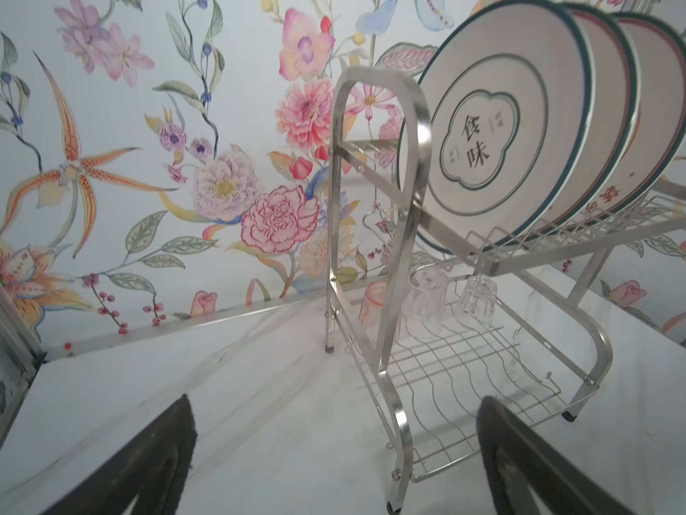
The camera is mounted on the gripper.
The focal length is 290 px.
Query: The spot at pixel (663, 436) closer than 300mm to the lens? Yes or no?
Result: No
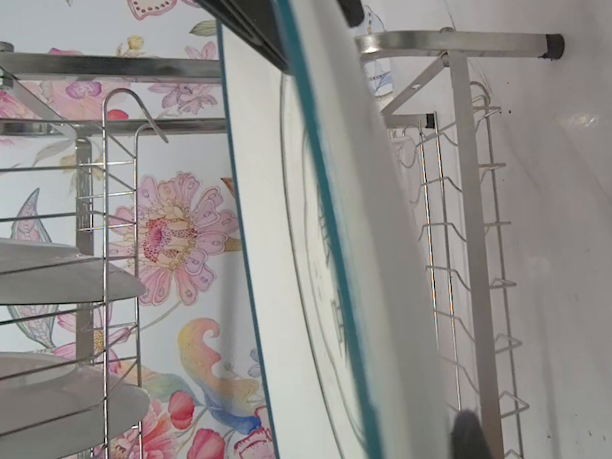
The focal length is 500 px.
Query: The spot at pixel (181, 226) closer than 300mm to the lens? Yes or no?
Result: No
